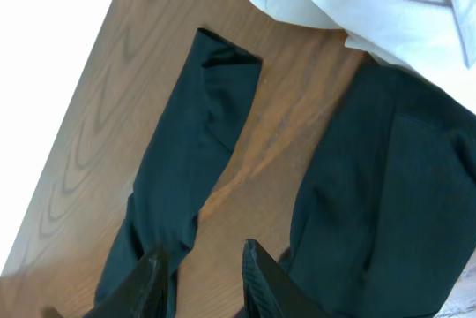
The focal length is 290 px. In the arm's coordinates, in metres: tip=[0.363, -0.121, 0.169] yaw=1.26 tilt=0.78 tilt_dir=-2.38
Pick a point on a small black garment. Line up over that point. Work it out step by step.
Small black garment: at (202, 120)
Going straight down, the gripper lands at: (349, 187)
Offset right in the image ~ -0.146 m
Offset up in the image ~ 0.056 m
Image right, in the arm's axes = (cos(yaw), sin(yaw)) = (cos(1.26), sin(1.26)) = (0.306, 0.952)
Image up, in the arm's axes = (-sin(yaw), cos(yaw)) = (-0.952, 0.306)
Move = offset right * image right + offset up * image up = -0.146 * (0.306, 0.952) + 0.056 * (-0.952, 0.306) = (-0.098, -0.122) m
Target = tip + move = (0.363, -0.121) + (-0.098, -0.122) = (0.265, -0.243) m
Length of the move = sqrt((-0.098)**2 + (-0.122)**2) = 0.156 m
Already lined up (within 0.02 m)? 0.156 >= 0.02, so no
